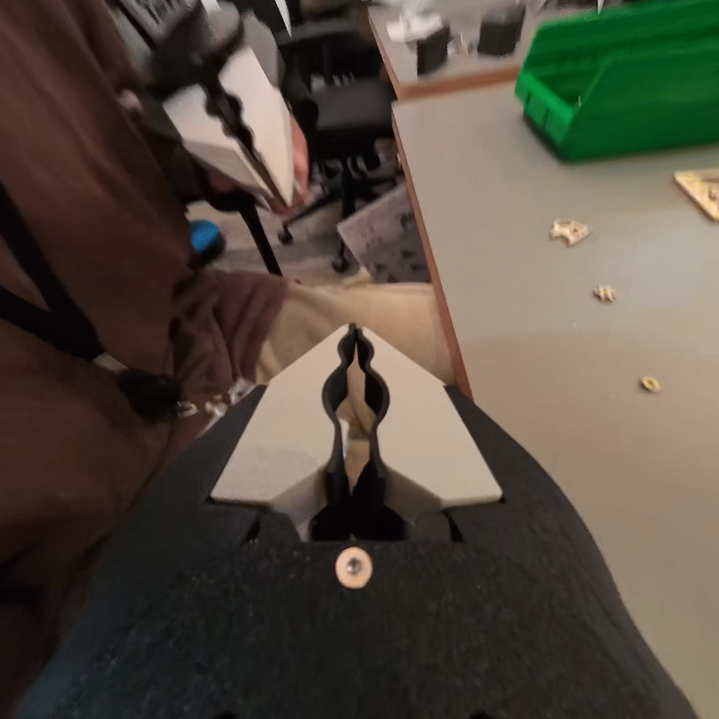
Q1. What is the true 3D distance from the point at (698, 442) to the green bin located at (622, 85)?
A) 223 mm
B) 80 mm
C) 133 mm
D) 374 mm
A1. D) 374 mm

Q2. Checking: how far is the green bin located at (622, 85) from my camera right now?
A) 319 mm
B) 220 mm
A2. A) 319 mm

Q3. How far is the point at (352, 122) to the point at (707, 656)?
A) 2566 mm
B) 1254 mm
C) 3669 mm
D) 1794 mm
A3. B) 1254 mm

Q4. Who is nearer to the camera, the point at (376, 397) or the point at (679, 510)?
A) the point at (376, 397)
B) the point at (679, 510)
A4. A) the point at (376, 397)

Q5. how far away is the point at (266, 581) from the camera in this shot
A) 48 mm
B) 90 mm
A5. A) 48 mm

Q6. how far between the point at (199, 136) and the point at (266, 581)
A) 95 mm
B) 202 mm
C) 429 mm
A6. B) 202 mm

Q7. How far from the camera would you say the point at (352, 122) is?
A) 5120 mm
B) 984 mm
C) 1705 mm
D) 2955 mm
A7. B) 984 mm

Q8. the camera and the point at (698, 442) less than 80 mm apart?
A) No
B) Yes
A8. A) No

